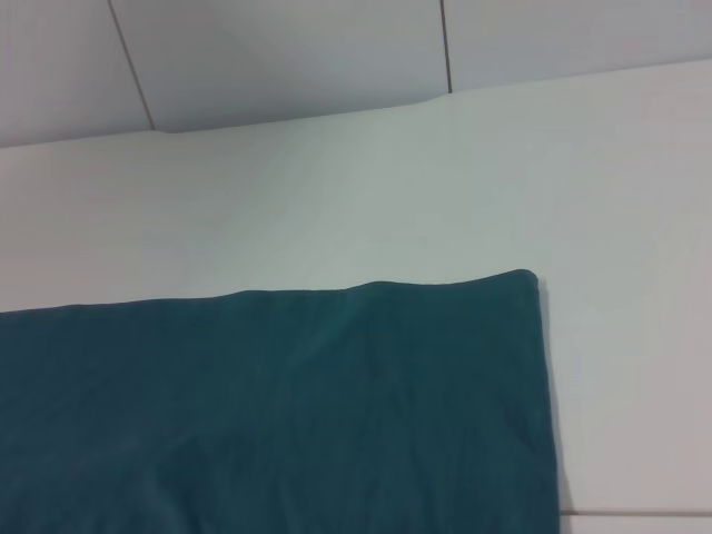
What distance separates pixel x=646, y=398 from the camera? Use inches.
13.8 inches.
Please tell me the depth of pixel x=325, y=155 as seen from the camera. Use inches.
28.2 inches.
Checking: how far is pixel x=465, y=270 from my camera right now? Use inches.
18.9 inches.
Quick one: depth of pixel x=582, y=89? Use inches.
29.0 inches.
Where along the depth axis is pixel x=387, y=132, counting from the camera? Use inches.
29.0 inches.
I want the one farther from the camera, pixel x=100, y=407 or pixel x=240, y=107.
Pixel x=240, y=107.
